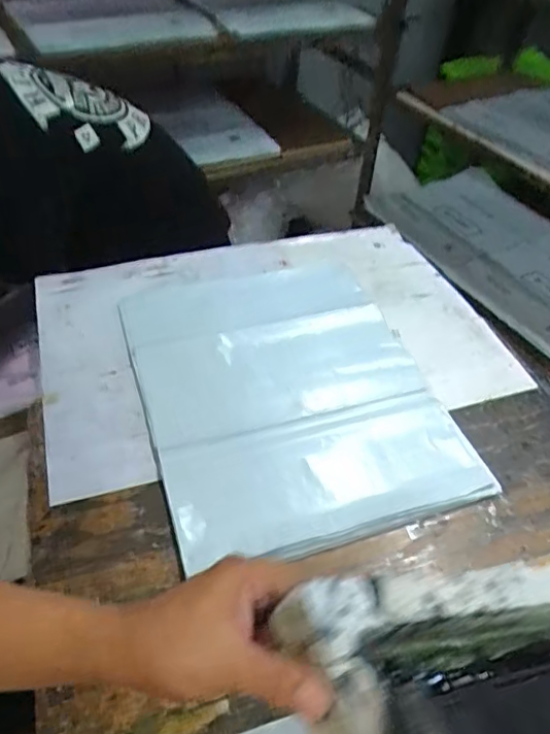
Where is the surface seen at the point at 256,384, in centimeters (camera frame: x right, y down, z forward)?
(-2.7, 2.5, 85.1)

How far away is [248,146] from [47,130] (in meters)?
1.024

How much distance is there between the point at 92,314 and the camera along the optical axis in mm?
952

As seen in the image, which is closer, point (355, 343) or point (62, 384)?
point (62, 384)

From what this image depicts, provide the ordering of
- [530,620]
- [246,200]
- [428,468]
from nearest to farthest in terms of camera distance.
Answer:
[530,620]
[428,468]
[246,200]

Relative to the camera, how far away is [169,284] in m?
1.008

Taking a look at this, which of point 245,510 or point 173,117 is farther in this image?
point 173,117

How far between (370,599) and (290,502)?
35.1cm

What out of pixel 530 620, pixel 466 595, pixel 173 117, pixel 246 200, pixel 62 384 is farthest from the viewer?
pixel 246 200

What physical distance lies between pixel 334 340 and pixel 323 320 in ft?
0.148

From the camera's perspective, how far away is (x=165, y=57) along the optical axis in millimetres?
1129

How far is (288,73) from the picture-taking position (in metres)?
1.863

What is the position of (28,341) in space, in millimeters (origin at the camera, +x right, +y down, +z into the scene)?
(-817, -84, 1903)

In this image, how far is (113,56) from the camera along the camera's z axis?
3.639ft

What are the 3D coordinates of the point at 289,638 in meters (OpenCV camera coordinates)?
(0.009, 0.160, 0.338)

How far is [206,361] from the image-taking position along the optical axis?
2.883ft

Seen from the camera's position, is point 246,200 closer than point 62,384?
No

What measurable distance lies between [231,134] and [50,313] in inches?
42.51

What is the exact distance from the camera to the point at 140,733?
0.538 meters

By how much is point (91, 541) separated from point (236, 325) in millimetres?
400

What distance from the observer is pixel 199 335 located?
2.963ft

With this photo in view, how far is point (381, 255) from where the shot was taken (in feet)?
3.520

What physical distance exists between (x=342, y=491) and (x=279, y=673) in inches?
16.06
